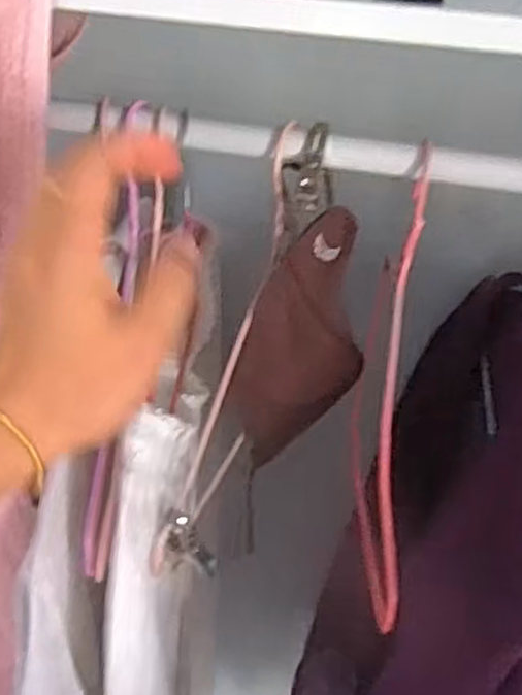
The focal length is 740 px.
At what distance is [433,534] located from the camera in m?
0.469

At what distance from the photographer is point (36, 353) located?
271 millimetres

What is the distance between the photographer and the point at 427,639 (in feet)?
1.448

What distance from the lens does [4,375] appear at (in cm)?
27.7

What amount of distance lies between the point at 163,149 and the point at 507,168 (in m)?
0.255

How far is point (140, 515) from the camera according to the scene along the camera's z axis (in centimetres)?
40.4

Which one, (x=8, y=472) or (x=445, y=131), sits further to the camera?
(x=445, y=131)

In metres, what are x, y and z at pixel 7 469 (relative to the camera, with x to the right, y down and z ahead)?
(-0.092, 0.044, 0.267)

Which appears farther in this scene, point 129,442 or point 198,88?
point 198,88

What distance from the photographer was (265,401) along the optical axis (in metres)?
0.538

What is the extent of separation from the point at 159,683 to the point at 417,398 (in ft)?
1.224

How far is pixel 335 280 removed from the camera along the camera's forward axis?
535 millimetres

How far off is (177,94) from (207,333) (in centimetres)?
23.4

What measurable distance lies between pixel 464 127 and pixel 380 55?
11.0 cm

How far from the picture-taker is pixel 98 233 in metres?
0.273

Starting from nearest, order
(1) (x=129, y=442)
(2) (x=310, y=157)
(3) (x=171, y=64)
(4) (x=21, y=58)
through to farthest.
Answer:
(4) (x=21, y=58) → (1) (x=129, y=442) → (2) (x=310, y=157) → (3) (x=171, y=64)

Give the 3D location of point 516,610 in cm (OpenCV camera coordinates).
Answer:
(12.9, 13.4, 38.8)

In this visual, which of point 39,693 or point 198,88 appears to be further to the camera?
point 198,88

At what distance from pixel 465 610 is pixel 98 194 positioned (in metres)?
0.299

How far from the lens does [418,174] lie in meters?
0.455

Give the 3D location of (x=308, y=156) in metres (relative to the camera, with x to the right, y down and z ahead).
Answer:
(0.029, -0.118, 0.458)

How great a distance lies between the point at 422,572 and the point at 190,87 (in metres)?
0.457

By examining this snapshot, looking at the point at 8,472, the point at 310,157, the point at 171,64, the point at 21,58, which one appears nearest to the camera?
the point at 8,472
